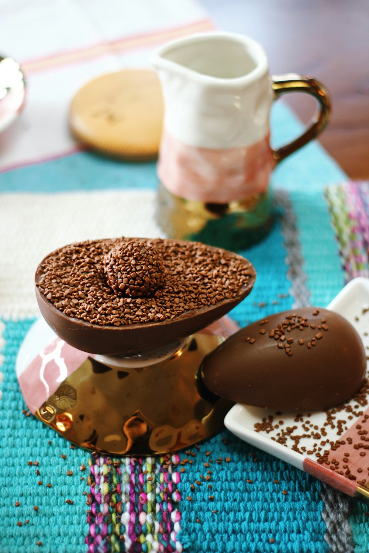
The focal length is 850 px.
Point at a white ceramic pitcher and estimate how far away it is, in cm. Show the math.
Position in the image: (223, 117)
Opposite edges: (223, 211), (228, 34)
Size in pixels = sqrt((228 - 223)^2 + (211 - 34)^2) = 177 px
Physical size: about 14.0 cm
Depth = focal length * physical size / size in pixels = 850 * 14.0 / 177 = 67.2 cm
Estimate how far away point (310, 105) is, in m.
0.913
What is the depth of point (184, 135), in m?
0.662
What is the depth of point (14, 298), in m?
0.683
